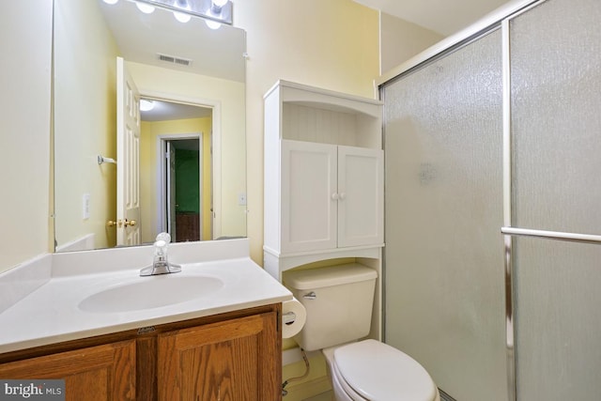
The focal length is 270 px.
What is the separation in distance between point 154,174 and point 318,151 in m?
0.78

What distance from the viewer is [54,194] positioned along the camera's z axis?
3.23 feet

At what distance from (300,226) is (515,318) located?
955 mm

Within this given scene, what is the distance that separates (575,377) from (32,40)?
2176mm

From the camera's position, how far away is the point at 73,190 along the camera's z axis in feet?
3.40

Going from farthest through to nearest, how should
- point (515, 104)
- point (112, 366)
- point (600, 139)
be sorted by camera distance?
point (515, 104)
point (600, 139)
point (112, 366)

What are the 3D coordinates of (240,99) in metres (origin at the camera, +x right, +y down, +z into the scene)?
(-0.31, -0.52, 1.37)

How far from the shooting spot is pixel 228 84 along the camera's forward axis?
4.41 feet

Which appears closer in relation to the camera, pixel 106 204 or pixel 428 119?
pixel 106 204

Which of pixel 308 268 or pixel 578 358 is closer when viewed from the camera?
pixel 578 358

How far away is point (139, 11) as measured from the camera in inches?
46.6

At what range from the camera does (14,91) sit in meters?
0.78

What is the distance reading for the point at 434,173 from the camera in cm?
137

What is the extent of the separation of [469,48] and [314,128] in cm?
80

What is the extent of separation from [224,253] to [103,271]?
1.56ft

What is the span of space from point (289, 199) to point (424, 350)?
1.10m

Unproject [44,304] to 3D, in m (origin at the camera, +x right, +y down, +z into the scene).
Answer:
(-0.74, 0.30, 0.77)

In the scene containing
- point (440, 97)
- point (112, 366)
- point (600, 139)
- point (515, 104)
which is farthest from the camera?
point (440, 97)

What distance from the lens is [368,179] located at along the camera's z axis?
1469 millimetres

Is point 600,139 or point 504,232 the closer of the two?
point 600,139

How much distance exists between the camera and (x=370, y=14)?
172 centimetres

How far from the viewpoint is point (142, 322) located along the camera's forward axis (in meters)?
0.68

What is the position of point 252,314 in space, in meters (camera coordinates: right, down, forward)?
(-0.15, 0.35, 0.82)
